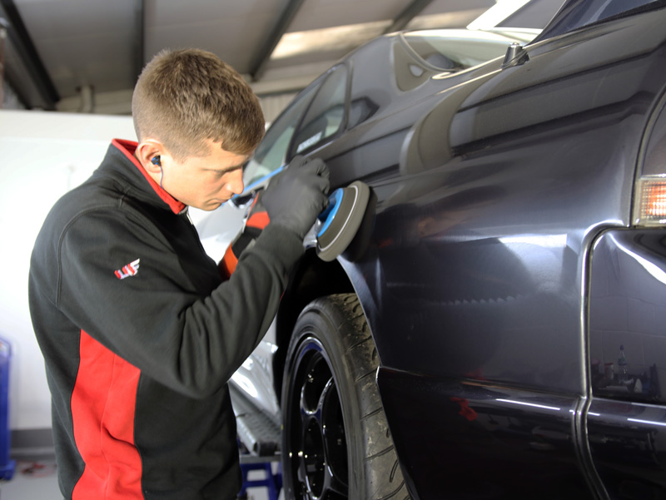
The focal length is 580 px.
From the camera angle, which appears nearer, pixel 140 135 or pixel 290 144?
pixel 140 135

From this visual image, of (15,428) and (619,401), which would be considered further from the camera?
(15,428)

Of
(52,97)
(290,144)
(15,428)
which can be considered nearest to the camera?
(290,144)

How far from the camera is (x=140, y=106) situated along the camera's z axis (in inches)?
45.2

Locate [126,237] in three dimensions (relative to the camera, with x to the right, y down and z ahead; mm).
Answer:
(-363, -22, 1018)

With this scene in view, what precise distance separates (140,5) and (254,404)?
18.6ft

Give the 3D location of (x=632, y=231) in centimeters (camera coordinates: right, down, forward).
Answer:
(38, -2, 74)

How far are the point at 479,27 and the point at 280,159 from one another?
104cm

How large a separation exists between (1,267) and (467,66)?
3.25 m

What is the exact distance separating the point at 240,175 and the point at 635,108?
2.41ft

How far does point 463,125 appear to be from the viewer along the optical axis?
3.33ft

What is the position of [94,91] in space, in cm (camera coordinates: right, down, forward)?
(-399, -265, 971)

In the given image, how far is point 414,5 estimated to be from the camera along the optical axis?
8094mm

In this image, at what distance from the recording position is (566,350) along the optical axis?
795 mm

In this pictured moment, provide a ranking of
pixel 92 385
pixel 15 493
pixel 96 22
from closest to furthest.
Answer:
1. pixel 92 385
2. pixel 15 493
3. pixel 96 22

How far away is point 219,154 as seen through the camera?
1.12 meters

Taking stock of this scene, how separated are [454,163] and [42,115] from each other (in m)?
3.45

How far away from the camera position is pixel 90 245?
0.99m

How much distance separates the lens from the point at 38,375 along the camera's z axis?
362cm

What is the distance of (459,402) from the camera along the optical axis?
37.9 inches

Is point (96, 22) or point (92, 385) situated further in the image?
point (96, 22)

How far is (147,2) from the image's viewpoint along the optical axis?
6520mm

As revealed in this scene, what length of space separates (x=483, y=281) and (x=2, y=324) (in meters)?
3.55
